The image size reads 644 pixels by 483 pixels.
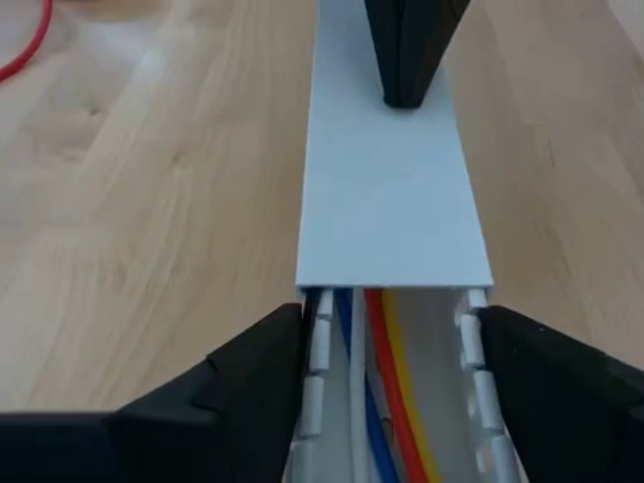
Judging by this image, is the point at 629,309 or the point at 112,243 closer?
the point at 629,309

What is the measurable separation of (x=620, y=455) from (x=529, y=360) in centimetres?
2.4

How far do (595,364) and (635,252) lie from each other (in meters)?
0.13

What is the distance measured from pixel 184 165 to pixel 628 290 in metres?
0.20

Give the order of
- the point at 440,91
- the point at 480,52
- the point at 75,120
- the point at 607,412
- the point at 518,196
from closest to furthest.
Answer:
1. the point at 607,412
2. the point at 440,91
3. the point at 518,196
4. the point at 75,120
5. the point at 480,52

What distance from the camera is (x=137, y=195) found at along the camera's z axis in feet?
0.66

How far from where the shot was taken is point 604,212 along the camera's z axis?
182mm

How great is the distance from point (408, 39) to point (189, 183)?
11.9 cm

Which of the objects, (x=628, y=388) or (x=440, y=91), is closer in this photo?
(x=628, y=388)

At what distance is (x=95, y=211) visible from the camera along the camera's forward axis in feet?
0.65

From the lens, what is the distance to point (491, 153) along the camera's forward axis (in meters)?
0.21

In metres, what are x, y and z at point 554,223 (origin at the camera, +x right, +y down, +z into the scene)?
(0.101, -0.008, 0.180)

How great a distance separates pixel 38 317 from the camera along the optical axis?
0.17m

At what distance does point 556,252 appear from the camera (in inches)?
6.72

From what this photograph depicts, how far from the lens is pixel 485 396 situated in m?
0.09

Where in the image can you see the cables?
(389,366)

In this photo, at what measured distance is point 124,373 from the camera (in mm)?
152

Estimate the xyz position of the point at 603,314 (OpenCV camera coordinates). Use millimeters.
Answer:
(105, 27, 153)
